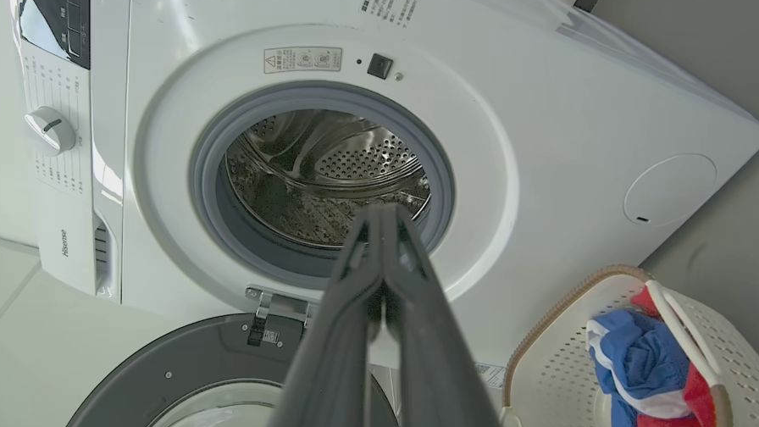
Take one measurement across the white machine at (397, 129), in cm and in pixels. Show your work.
Real size ≈ 83.6 cm
Edge pixels: (22, 77), (731, 176)
Apparent size = √((731 − 22)² + (176 − 77)²) = 716 px
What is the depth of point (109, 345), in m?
1.263
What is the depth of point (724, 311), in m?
0.498
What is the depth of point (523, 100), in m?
0.440
